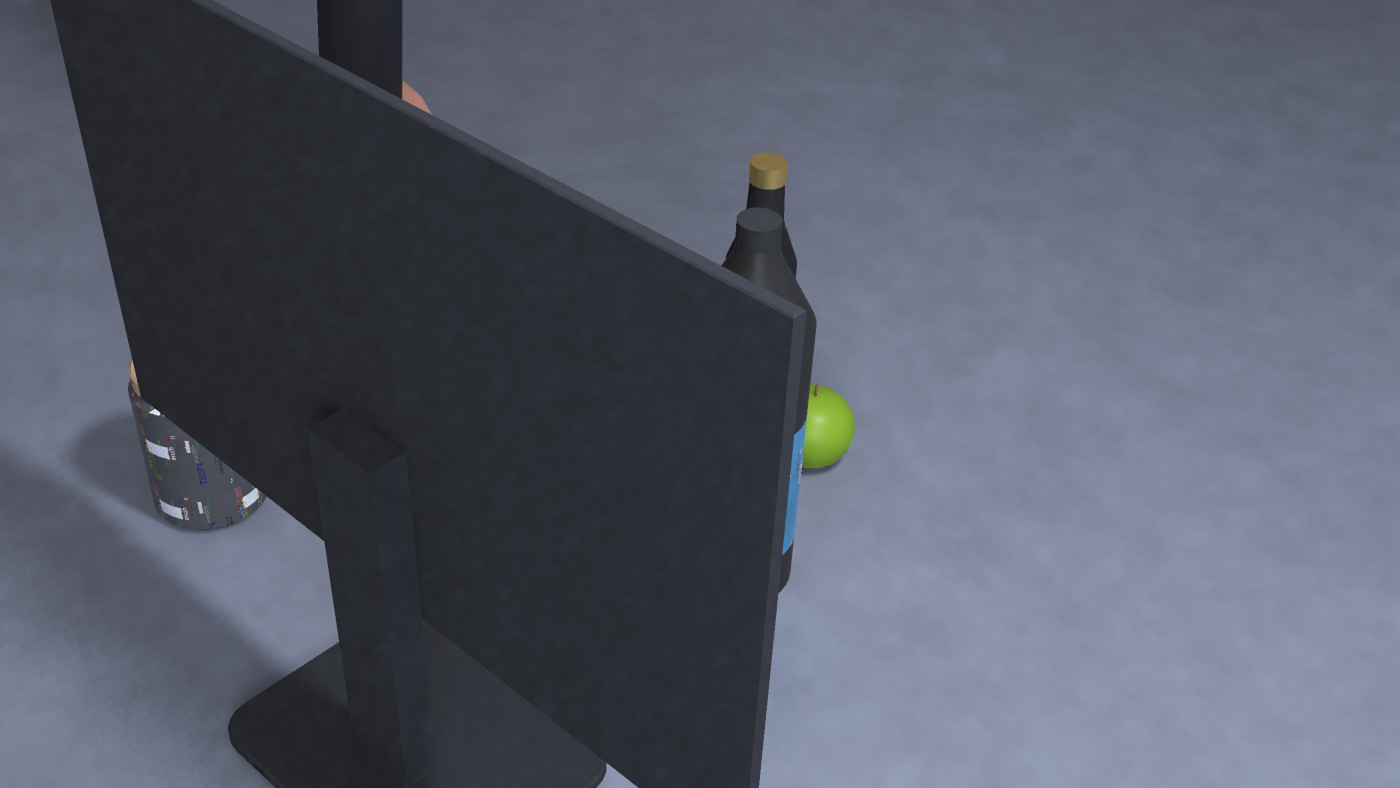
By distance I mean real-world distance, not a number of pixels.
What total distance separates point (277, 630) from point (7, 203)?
0.703 meters

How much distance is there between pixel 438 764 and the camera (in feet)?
3.330

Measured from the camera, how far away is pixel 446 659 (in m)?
1.088

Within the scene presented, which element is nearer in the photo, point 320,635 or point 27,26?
point 320,635

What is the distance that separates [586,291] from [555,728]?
1.519 feet

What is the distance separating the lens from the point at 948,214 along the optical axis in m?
1.625

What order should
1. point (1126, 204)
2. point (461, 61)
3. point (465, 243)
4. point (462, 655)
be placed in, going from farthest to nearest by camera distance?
point (461, 61) > point (1126, 204) > point (462, 655) > point (465, 243)

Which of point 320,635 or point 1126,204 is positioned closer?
point 320,635

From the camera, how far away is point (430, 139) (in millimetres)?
702

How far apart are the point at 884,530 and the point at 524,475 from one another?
51.6 centimetres

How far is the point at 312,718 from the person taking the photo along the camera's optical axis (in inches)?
41.00

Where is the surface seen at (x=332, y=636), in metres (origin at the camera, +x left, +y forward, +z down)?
(0.266, 1.115, 0.176)

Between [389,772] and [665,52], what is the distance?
1138mm

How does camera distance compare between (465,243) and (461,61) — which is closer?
(465,243)

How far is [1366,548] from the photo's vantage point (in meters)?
1.235

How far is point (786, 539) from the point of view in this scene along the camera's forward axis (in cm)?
113.8

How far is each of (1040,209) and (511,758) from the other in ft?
2.963

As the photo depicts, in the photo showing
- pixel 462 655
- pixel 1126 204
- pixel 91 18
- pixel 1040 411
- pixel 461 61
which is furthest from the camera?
pixel 461 61

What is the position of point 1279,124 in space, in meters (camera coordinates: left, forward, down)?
(-0.686, 1.822, -0.319)

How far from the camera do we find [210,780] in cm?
101.0

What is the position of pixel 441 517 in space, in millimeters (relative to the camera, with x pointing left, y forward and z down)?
(144, 857, 69)

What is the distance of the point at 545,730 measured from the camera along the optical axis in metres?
1.041

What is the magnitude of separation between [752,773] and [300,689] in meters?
0.431
